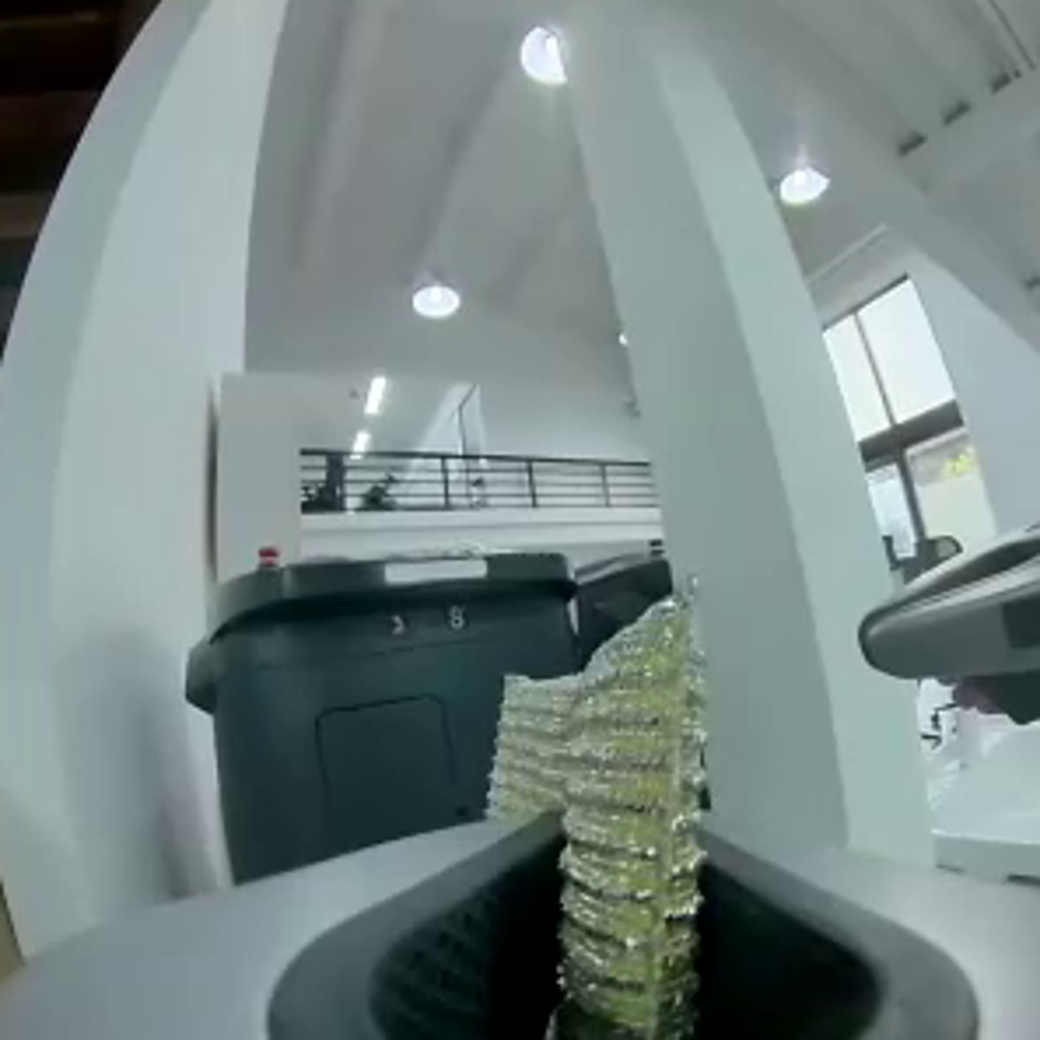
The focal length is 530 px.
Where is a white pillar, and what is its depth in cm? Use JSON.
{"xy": [761, 484], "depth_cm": 65.0}
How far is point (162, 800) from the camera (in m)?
0.62
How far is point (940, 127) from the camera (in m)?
1.69
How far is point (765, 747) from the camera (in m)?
0.67
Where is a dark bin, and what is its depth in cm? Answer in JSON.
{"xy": [348, 684], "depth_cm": 60.7}
